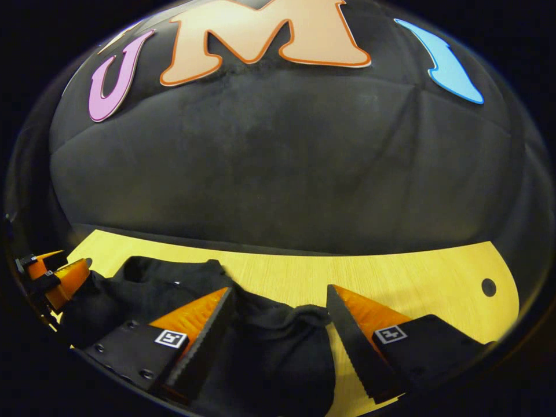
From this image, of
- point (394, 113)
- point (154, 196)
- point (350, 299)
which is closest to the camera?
point (350, 299)

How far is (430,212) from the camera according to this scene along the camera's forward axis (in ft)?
0.964

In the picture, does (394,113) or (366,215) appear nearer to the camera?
(394,113)

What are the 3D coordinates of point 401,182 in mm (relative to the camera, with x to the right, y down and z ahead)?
(210, -56, 277)

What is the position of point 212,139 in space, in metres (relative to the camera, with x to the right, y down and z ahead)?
(-0.099, -0.121, 0.264)

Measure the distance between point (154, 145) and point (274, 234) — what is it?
29.3cm

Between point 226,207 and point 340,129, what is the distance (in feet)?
0.773

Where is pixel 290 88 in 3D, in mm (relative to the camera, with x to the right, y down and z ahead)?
(18, -193, 221)

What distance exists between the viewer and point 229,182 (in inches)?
11.78

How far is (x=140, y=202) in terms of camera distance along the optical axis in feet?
1.050

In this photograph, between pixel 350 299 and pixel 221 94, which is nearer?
pixel 350 299

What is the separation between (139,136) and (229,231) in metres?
0.276

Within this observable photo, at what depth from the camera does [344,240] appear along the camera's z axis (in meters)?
0.355

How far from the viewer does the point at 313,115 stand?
0.789 feet

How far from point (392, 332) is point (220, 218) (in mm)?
326

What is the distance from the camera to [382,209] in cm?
30.7

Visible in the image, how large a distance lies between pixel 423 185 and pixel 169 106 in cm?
45.8

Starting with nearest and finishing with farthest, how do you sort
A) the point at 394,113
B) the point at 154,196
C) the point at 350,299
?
the point at 350,299
the point at 394,113
the point at 154,196

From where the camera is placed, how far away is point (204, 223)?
0.349 meters

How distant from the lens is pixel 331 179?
0.288 m

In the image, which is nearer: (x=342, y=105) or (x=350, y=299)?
(x=350, y=299)

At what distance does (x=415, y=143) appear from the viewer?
0.240m

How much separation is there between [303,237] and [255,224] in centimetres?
9.5
